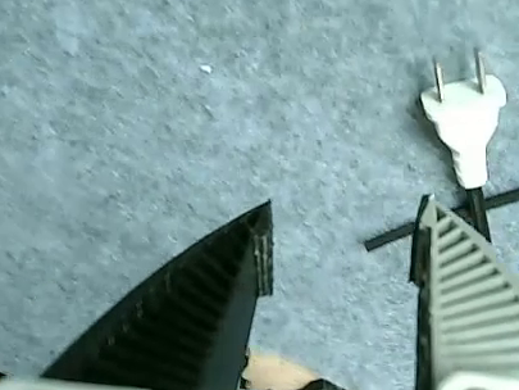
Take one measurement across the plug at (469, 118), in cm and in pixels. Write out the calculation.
Actual span ≈ 2.4 cm
Edge pixels: (439, 133), (506, 100)
Apparent span = √((506 − 439)² + (133 − 100)²) = 75 px
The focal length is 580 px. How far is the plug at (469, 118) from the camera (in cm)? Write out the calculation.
Depth = focal length × actual span / apparent span = 580 × 2.4 / 75 = 18.6 cm
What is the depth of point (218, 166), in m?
0.205
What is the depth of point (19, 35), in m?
0.182
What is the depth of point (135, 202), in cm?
21.6
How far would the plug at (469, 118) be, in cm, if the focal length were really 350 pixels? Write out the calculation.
Depth = focal length × actual span / apparent span = 350 × 2.4 / 75 = 11.2 cm
